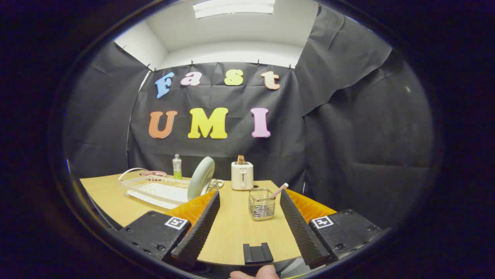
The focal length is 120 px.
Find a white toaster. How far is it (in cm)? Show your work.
Location: (242, 175)
Edge pixels: (231, 175), (253, 175)
Size in the image = 253 - 231 = 22 px
Actual size ~ 11.7 cm
Distance from the camera = focal length * actual size / size in the image = 120 * 11.7 / 22 = 63.8 cm
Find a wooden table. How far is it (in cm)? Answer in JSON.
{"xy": [236, 228], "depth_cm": 25.0}
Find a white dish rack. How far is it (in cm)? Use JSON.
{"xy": [160, 190], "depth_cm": 43.2}
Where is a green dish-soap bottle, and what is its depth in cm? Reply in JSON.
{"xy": [177, 166], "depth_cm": 69.1}
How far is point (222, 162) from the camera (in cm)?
98.2
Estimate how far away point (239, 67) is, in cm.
112.4
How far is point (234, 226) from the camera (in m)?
0.262
